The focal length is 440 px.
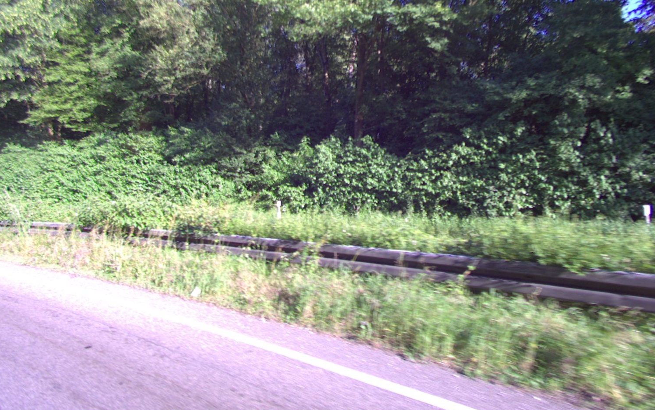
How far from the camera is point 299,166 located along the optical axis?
21.5m

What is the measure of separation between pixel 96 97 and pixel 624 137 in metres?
33.5

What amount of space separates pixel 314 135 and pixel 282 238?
1863 cm

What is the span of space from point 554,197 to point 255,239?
1081 cm

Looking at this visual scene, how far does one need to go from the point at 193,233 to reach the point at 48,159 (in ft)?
103

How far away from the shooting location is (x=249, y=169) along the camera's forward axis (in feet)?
79.2

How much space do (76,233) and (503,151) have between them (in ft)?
43.1

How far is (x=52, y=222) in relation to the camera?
34.5ft

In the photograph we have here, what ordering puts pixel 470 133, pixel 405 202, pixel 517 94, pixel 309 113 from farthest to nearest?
pixel 309 113 > pixel 405 202 > pixel 470 133 > pixel 517 94

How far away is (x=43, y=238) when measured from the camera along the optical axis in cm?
981

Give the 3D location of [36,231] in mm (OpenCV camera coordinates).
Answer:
(-7163, 614, 10715)

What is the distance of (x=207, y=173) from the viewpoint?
2433cm

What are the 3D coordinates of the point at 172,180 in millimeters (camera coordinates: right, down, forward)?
(-8947, -1405, 25162)

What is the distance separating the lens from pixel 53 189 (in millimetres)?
30239

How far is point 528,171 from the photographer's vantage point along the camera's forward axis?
549 inches

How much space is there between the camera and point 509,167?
565 inches

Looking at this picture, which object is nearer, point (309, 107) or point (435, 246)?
point (435, 246)

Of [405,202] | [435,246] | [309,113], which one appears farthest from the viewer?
[309,113]

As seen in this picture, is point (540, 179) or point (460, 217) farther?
point (460, 217)

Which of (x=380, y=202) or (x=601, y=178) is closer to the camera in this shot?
(x=601, y=178)

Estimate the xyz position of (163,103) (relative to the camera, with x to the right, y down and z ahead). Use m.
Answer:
(-12.53, -7.53, 33.11)

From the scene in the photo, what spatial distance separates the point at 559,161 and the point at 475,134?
115 inches

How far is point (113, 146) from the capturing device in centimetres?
3310
